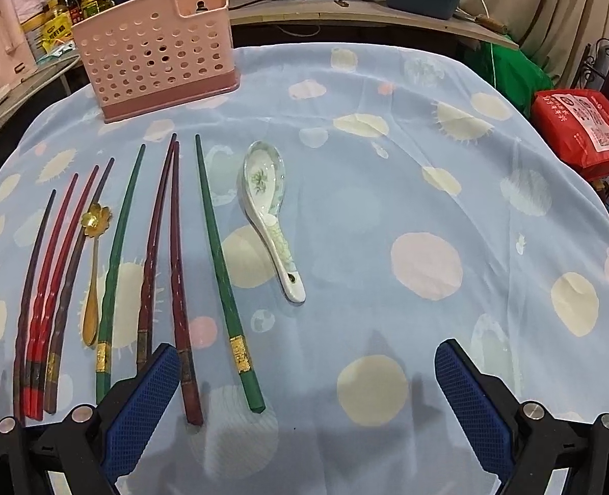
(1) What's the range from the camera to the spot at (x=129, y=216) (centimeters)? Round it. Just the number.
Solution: 22
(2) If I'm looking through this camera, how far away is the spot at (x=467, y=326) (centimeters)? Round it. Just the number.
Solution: 16
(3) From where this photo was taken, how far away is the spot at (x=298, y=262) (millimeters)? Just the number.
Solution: 188
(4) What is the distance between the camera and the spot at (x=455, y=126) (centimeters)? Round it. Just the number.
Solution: 26
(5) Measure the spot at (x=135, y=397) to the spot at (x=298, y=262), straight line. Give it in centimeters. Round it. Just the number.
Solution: 13
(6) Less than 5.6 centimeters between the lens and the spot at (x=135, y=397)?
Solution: no
